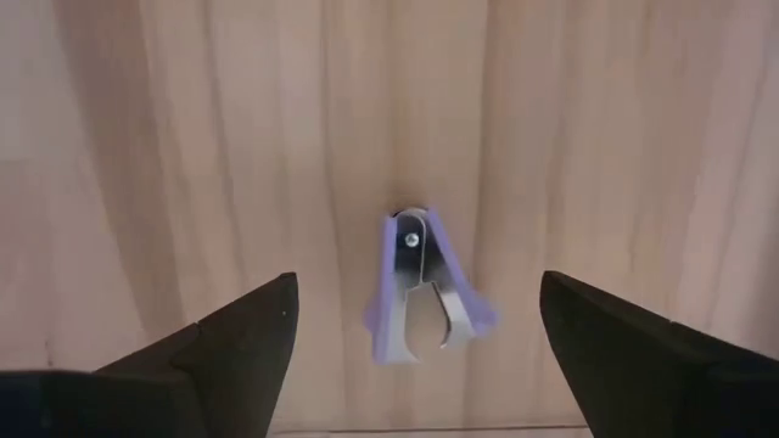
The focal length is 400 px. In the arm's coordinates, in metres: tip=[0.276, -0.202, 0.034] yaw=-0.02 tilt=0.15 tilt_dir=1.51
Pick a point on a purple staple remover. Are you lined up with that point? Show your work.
Purple staple remover: at (420, 262)
Where the gripper would land: (415, 255)
Error right in the picture: about 0.001 m
Error up in the picture: about -0.002 m
Picture right, in the arm's axes = (cos(yaw), sin(yaw)) = (cos(-0.02), sin(-0.02)) = (1.000, -0.020)
Picture up, in the arm's axes = (-sin(yaw), cos(yaw)) = (0.020, 1.000)
Move = error right * picture right + error up * picture up = 0.001 * (1.000, -0.020) + (-0.002) * (0.020, 1.000) = (0.001, -0.002) m
New position = tip + move = (0.276, -0.202) + (0.001, -0.002) = (0.277, -0.204) m
Distance to move = sqrt(0.001^2 + (-0.002)^2) = 0.002 m
Lined up (within 0.02 m)? 0.002 < 0.02, so yes
